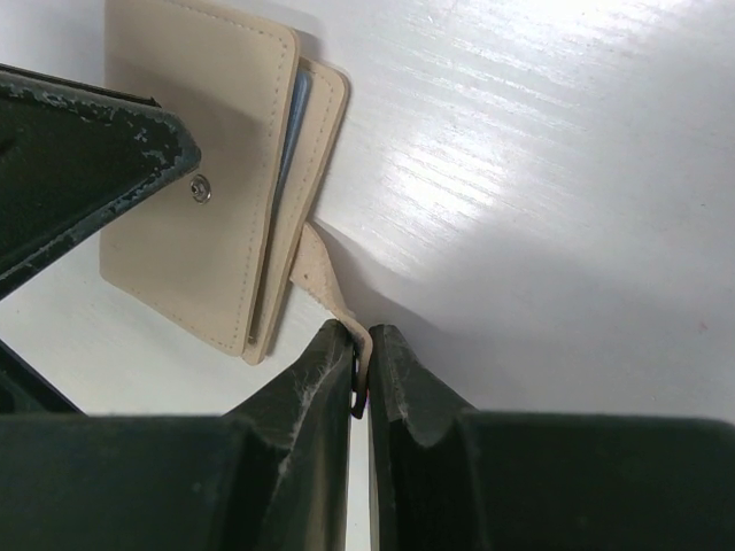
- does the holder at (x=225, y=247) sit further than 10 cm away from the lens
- Yes.
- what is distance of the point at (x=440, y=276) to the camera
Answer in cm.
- From the viewpoint of this photo, the point at (x=440, y=276) is 13.9 cm away.
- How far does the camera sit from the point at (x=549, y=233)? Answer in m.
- From where the picture was taken, the point at (x=549, y=233) is about 0.121 m away.
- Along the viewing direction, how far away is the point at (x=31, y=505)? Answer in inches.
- From where the picture was taken, the point at (x=31, y=505) is about 1.2 in away.
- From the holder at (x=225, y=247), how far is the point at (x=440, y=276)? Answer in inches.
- The 3D distance between the holder at (x=225, y=247) and the point at (x=440, y=276) comes to 2.9 in.
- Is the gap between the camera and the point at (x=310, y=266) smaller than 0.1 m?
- No.
